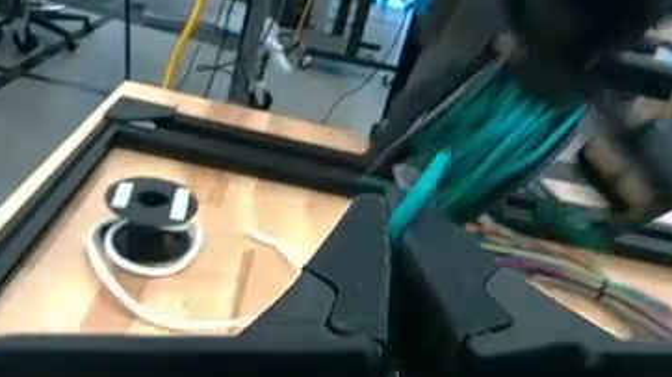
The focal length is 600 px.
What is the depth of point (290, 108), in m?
2.86
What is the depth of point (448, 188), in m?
0.20
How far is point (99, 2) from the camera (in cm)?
228.4
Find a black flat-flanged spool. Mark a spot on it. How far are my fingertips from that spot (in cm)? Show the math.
Where the fingertips would meet: pixel (378, 222), depth ~ 11.0 cm
Black flat-flanged spool: pixel (151, 203), depth ~ 44.4 cm
Forward = object depth - fingertip depth = 44.4 - 11.0 = 33.4 cm
Right of the fingertips ~ -13.6 cm
Down from the fingertips ~ 4.5 cm
Total distance = sqrt(forward**2 + right**2 + down**2) = sqrt(33.4**2 + (-13.6)**2 + 4.5**2) = 36.3 cm
